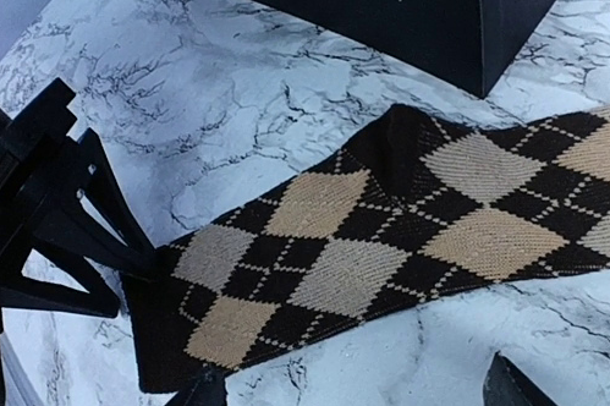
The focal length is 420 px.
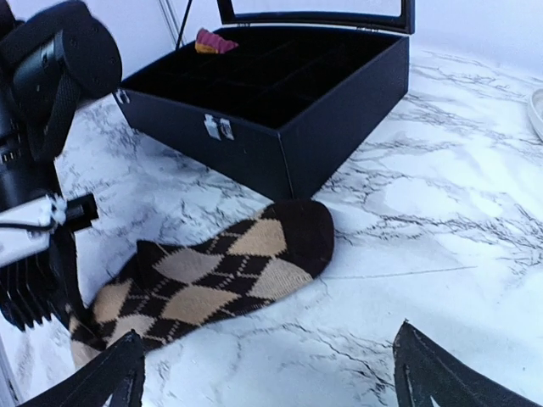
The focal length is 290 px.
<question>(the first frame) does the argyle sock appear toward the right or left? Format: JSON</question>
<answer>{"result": "right"}</answer>
